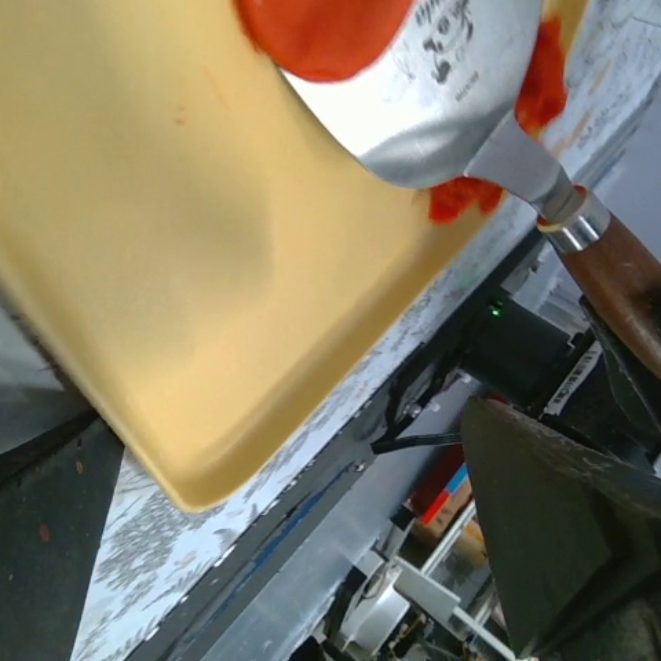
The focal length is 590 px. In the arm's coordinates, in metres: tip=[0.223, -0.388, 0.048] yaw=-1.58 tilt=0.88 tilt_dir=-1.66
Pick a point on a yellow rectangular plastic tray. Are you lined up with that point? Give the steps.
Yellow rectangular plastic tray: at (208, 258)
Where the gripper would land if lowered straight down: (202, 343)
Gap right in the picture ≈ 0.007 m
Gap up in the picture ≈ 0.028 m
Picture right, in the arm's axes = (cos(yaw), sin(yaw)) = (cos(-1.58), sin(-1.58)) = (-0.009, -1.000)
Picture up, in the arm's axes = (-sin(yaw), cos(yaw)) = (1.000, -0.009)
Move = gap right × picture right + gap up × picture up = 0.007 × (-0.009, -1.000) + 0.028 × (1.000, -0.009) = (0.028, -0.007) m
Target = tip + move = (0.223, -0.388) + (0.028, -0.007) = (0.251, -0.395) m
Length of the move = √(0.028² + (-0.007)²) = 0.029 m
Lined up (within 0.02 m)? 0.029 ≥ 0.02, so no
